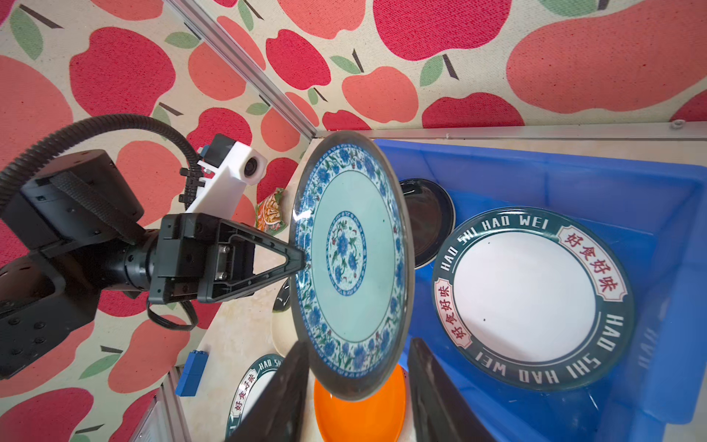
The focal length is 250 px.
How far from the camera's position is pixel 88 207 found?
19.2cm

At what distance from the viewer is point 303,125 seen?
30.64 inches

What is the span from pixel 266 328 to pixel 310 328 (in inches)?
15.26

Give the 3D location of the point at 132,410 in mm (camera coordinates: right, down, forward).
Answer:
(-564, 468, 620)

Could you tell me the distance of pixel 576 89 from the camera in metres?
0.324

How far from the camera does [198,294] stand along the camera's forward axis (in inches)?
7.98

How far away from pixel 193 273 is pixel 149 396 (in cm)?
72.1

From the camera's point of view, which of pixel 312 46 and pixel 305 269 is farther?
pixel 312 46

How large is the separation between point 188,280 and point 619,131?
515 millimetres

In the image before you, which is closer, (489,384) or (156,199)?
(489,384)

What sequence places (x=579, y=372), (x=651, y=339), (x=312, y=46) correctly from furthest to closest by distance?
1. (x=312, y=46)
2. (x=579, y=372)
3. (x=651, y=339)

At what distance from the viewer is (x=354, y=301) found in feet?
0.523

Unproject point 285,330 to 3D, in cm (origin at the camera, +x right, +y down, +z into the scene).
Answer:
(-13.6, 21.2, 47.0)

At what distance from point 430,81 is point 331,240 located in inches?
14.28

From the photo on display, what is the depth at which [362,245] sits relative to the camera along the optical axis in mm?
159

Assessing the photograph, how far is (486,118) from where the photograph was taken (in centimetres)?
43.2

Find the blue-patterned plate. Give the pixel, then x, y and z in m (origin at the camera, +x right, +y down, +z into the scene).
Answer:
[352, 263], at (-0.003, 0.033, 0.167)

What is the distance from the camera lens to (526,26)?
296 millimetres
